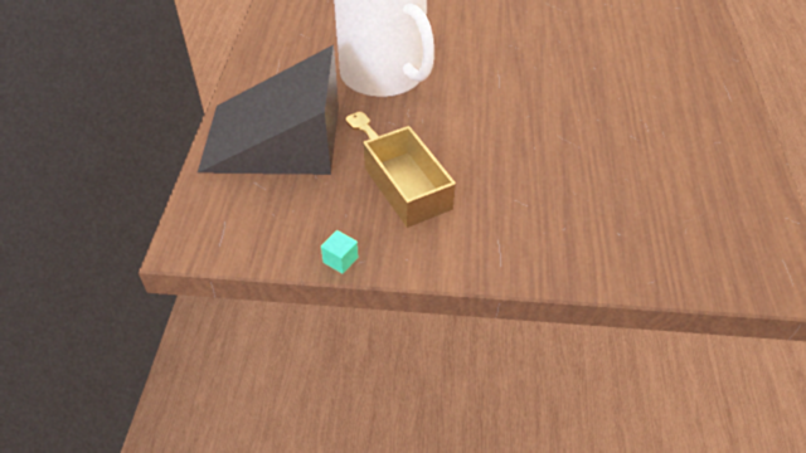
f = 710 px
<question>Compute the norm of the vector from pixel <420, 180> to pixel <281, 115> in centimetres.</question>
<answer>approximately 13.2 centimetres</answer>
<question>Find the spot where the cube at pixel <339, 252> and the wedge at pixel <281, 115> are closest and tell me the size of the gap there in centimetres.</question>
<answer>approximately 8.3 centimetres</answer>
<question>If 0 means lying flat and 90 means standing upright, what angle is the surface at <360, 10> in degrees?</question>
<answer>approximately 90°</answer>
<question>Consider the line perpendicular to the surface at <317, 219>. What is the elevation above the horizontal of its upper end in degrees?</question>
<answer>approximately 90°</answer>
